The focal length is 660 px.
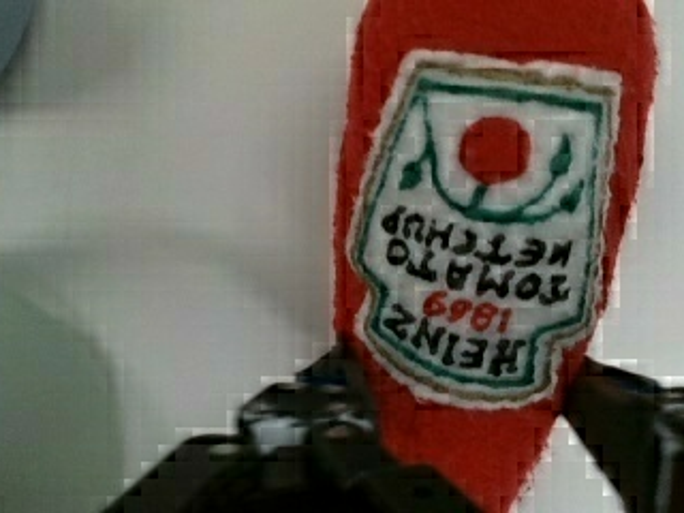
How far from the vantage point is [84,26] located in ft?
0.609

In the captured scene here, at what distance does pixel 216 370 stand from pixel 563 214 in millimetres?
110

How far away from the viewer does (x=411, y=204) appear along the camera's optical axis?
0.128m

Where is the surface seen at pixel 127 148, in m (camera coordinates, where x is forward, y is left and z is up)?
(0.188, 0.062, 0.031)

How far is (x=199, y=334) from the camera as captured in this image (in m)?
0.192

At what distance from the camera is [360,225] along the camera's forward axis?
0.436ft

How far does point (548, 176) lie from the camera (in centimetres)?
12.4

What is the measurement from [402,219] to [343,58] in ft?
0.246

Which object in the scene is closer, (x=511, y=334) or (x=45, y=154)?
(x=511, y=334)

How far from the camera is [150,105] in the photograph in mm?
187

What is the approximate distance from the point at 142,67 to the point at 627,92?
0.128m

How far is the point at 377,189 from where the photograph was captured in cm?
12.9

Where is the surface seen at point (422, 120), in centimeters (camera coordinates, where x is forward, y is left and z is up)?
(12.4, -1.5, 2.6)

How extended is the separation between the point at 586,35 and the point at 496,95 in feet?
0.061

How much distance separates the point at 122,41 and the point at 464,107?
111mm

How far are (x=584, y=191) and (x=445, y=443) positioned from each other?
2.33 inches

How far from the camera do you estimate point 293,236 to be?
188 millimetres

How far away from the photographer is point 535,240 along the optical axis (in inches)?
5.03

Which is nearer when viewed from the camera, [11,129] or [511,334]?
[511,334]

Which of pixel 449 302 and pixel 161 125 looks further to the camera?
pixel 161 125

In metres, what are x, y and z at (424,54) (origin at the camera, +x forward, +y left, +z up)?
(0.122, -0.015, 0.037)
